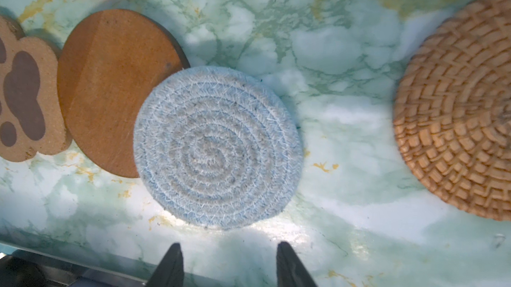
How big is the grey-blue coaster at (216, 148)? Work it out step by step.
Physical size: about 10.7 cm
Edge pixels: (133, 133), (302, 162)
Apparent size = sqrt((302 - 133)^2 + (162 - 133)^2) = 171 px
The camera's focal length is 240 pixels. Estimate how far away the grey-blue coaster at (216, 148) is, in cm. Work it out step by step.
Distance = focal length * physical size / apparent size = 240 * 10.7 / 171 = 15.0 cm
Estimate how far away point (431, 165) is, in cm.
12.5
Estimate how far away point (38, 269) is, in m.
0.24
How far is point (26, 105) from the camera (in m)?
0.19
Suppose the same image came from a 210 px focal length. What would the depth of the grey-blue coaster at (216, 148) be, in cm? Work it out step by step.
Distance = focal length * physical size / apparent size = 210 * 10.7 / 171 = 13.1 cm
